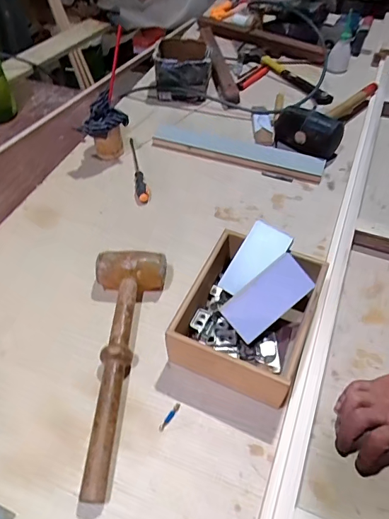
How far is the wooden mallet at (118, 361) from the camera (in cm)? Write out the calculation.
Edges: (122, 250), (102, 505)
Actual size across the view ≈ 36.3 cm
Size in pixels = √((122 - 102)² + (505 - 250)²) = 256 px
Focal length ≈ 390 px
Distance from the camera = focal length · actual size / size in pixels = 390 · 36.3 / 256 = 55.3 cm
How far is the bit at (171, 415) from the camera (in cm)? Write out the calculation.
Edges: (179, 403), (159, 431)
Actual size across the view ≈ 4.6 cm
Size in pixels = √((179 - 159)² + (431 - 403)²) = 34 px
Distance from the camera = focal length · actual size / size in pixels = 390 · 4.6 / 34 = 52.8 cm
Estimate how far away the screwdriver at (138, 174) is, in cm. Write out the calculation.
Edges: (133, 139), (139, 204)
Actual size across the view ≈ 14.2 cm
Size in pixels = √((139 - 133)² + (204 - 139)²) = 65 px
Distance from the camera = focal length · actual size / size in pixels = 390 · 14.2 / 65 = 85.2 cm
